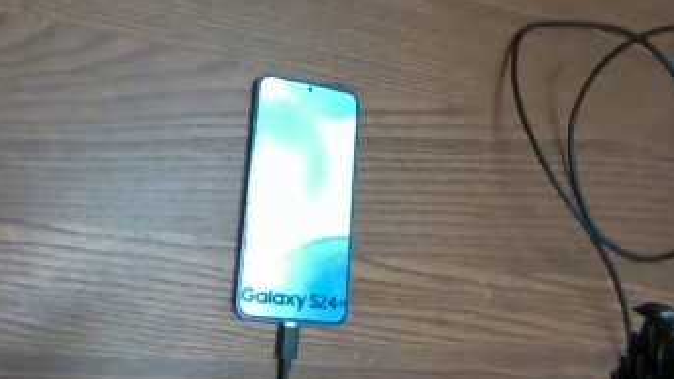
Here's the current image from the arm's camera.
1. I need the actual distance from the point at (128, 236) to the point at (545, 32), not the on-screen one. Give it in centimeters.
39.2 cm
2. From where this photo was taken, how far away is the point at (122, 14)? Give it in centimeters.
39.1 cm
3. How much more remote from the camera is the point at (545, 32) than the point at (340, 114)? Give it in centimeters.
11.7 cm
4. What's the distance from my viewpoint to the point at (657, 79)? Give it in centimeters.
61.6 cm
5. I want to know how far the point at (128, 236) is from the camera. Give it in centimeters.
37.4 cm
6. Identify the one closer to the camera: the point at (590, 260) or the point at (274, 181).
the point at (274, 181)
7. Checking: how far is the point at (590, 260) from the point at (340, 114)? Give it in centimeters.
24.7 cm
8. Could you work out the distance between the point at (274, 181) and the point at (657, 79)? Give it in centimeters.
40.7 cm
